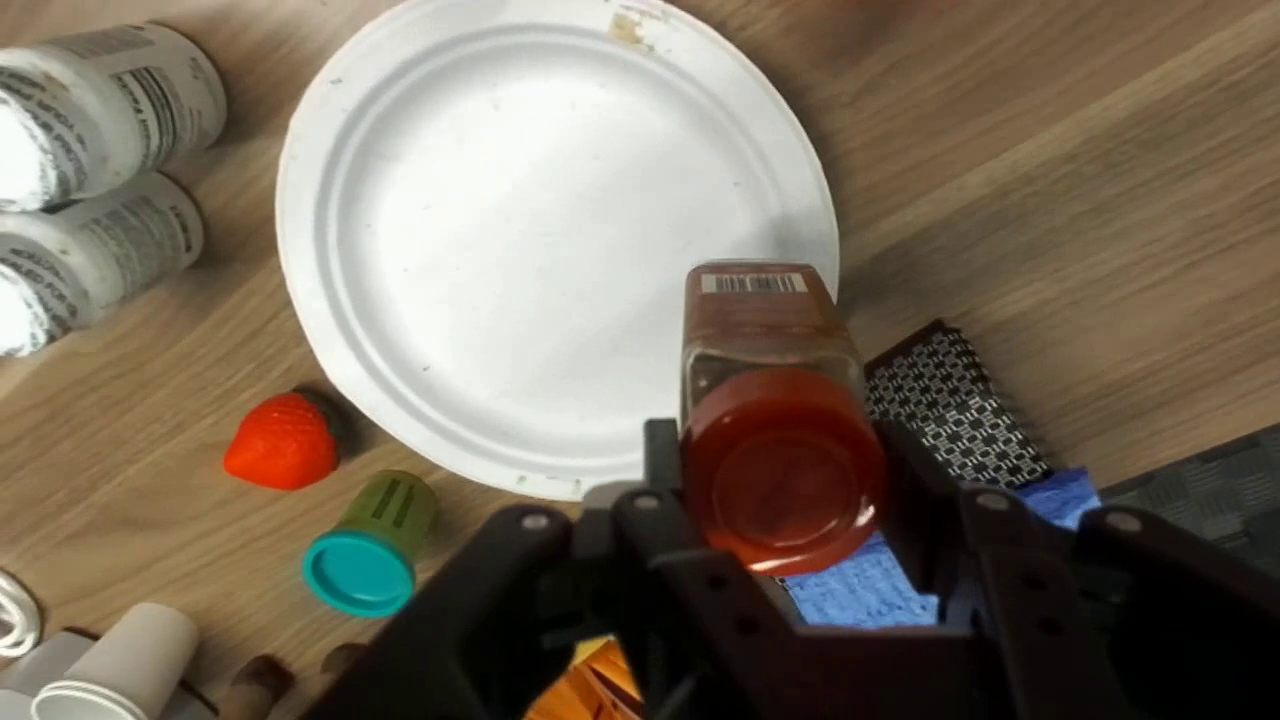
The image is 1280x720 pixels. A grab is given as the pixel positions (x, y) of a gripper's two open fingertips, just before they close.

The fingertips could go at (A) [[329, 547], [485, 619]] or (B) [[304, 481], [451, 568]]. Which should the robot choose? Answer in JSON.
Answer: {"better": "B", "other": "slips"}

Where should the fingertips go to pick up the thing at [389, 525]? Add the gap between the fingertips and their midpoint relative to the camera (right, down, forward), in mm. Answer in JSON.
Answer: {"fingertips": [[313, 500], [439, 559]], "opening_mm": 66, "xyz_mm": [-130, 82, 359]}

